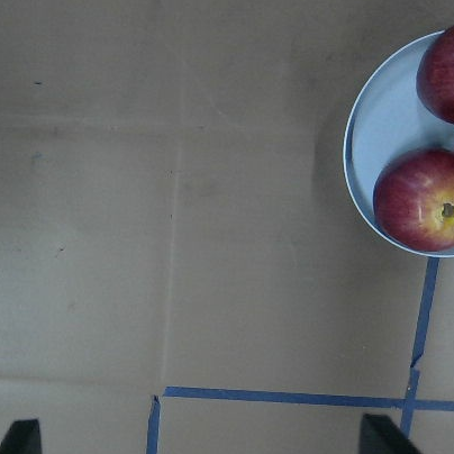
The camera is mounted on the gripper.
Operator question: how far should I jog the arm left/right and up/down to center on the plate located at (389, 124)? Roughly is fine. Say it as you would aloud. Right eighteen centimetres / up thirteen centimetres.
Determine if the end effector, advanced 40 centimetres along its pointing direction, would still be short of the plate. No.
